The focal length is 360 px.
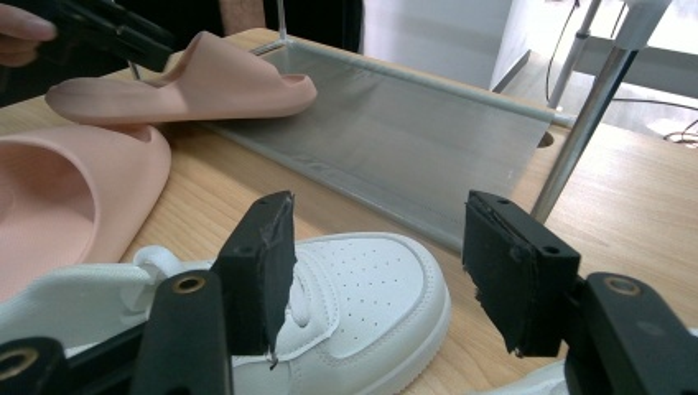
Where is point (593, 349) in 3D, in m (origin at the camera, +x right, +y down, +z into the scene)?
(0.044, 0.027, 0.064)

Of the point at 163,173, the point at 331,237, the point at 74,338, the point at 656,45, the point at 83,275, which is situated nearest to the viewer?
the point at 83,275

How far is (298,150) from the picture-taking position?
0.377 metres

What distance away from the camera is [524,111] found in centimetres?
43.5

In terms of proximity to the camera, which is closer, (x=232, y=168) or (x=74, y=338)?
(x=74, y=338)

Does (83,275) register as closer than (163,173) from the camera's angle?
Yes

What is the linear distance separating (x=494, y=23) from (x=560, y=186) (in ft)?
5.251

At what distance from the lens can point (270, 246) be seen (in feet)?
0.255

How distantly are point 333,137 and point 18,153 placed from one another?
10.44 inches

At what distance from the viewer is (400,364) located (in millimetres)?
182

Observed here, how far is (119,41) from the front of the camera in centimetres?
28.3

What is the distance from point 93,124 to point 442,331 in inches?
14.12

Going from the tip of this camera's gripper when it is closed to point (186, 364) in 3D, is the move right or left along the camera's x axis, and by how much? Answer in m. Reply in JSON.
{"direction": "left", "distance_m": 0.031}

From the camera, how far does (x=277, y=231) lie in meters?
0.085

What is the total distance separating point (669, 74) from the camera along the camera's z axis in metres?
1.314

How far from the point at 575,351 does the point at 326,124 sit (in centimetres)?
37.3

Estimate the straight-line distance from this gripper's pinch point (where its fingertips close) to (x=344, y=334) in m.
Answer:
0.080

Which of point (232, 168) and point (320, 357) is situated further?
point (232, 168)

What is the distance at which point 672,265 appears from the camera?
27.1 cm

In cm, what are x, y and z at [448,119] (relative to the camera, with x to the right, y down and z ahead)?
(12.0, -9.2, 42.6)

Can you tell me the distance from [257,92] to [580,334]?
368 millimetres

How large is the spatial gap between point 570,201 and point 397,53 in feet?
5.580

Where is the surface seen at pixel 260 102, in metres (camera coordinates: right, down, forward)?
(-0.092, -0.099, 0.379)

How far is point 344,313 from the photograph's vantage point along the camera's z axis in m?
0.172

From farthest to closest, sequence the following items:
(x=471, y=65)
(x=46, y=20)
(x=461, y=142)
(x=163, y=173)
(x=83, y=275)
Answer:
(x=471, y=65) → (x=461, y=142) → (x=163, y=173) → (x=46, y=20) → (x=83, y=275)

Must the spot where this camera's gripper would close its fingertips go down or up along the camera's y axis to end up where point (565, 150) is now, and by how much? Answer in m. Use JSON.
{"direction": "up", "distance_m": 0.031}

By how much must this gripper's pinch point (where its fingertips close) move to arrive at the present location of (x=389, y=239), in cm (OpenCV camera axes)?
(1.6, 1.9, 10.3)
